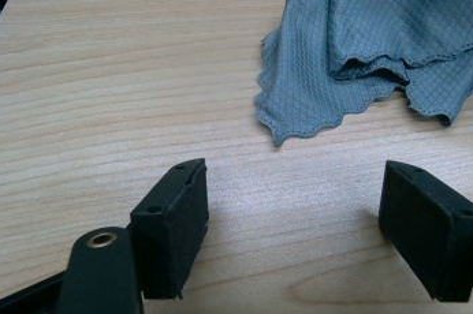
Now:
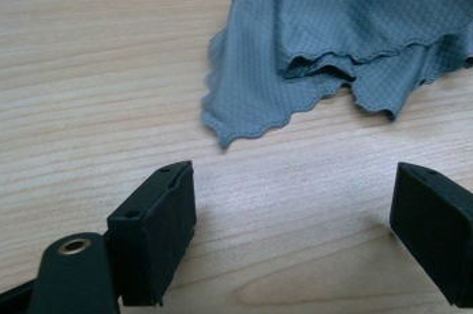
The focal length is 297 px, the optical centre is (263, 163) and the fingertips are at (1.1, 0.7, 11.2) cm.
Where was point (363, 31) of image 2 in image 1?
[417, 35]
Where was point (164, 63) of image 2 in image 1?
[217, 61]
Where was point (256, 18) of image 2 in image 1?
[309, 19]
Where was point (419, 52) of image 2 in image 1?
out of view
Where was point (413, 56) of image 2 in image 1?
[470, 62]
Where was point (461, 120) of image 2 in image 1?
out of view
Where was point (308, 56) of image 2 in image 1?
[362, 59]
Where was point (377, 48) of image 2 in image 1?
[432, 52]
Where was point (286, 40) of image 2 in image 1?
[339, 42]
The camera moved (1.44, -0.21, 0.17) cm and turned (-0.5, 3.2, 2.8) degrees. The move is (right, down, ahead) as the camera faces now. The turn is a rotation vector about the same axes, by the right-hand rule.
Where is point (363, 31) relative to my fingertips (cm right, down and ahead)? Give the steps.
Match in image 1: (417, 35)
Lens distortion: small
Without the rotation = (417, 35) rotated by (0.5, -3.2, -2.8) degrees = (391, 28)
Disparity in x = 391 − 363 = 28 px
Pixels from centre = 391 − 263 = 128 px
Depth = (focal length × move right − pixels from centre × move ahead) ÷ disparity = (297 × 1.44 − 128 × 0.17) ÷ 28 = (427.68 − 21.76) ÷ 28 = 405.92 ÷ 28 = 14.5 cm
Right of the camera = (x − centre x) × depth ÷ focal length = (363 − 263) × 14.5 ÷ 297 = 4.9 cm
Down from the camera = (y − centre y) × depth ÷ focal length = (31 − 163) × 14.5 ÷ 297 = -6.4 cm
From the fingertips = (right, down, depth) − fingertips = (4.9, -6.4, 14.5) − (1.1, 0.7, 11.2) = (3.8, -7.1, 3.3) cm
Would the fingertips close on that exact spot? no
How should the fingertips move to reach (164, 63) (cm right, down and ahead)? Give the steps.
Match in image 1: (217, 61)
Lens distortion: small
Without the rotation = (217, 61) rotated by (0.5, -3.2, -2.8) degrees = (195, 60)
Disparity in x = 195 − 164 = 31 px
Pixels from centre = 195 − 263 = -68 px
Depth = (focal length × move right − pixels from centre × move ahead) ÷ disparity = (297 × 1.44 − (-68) × 0.17) ÷ 31 = (427.68 − (-11.56)) ÷ 31 = 439.24 ÷ 31 = 14.2 cm
Right of the camera = (x − centre x) × depth ÷ focal length = (164 − 263) × 14.2 ÷ 297 = -4.7 cm
Down from the camera = (y − centre y) × depth ÷ focal length = (63 − 163) × 14.2 ÷ 297 = -4.8 cm
From the fingertips = (right, down, depth) − fingertips = (-4.7, -4.8, 14.2) − (1.1, 0.7, 11.2) = (-5.8, -5.5, 3.0) cm
Would the fingertips close on that exact spot? no
